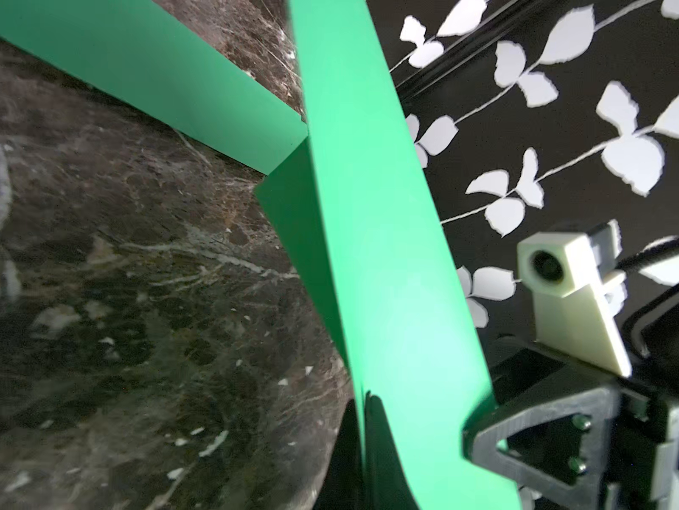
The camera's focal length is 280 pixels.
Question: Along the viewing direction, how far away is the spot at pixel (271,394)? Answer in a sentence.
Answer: Looking through the camera, the spot at pixel (271,394) is about 21.5 cm away.

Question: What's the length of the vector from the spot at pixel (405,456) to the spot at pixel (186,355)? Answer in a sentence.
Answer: A straight line from the spot at pixel (405,456) to the spot at pixel (186,355) would be 13.9 cm long.

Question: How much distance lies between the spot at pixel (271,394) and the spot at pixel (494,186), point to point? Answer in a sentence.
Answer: The estimated distance from the spot at pixel (494,186) to the spot at pixel (271,394) is 62.1 cm.

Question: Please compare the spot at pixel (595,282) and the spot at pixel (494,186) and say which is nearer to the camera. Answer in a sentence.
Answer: Depth-wise, of the spot at pixel (595,282) and the spot at pixel (494,186), the nearer is the spot at pixel (595,282).

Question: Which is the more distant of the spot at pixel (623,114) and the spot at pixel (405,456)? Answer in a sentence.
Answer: Between the spot at pixel (623,114) and the spot at pixel (405,456), the object deeper in the scene is the spot at pixel (623,114).

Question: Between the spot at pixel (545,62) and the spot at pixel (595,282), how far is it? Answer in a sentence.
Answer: The vector from the spot at pixel (595,282) to the spot at pixel (545,62) has a length of 63.4 cm.

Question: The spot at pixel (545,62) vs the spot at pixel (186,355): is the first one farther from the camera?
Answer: Yes.

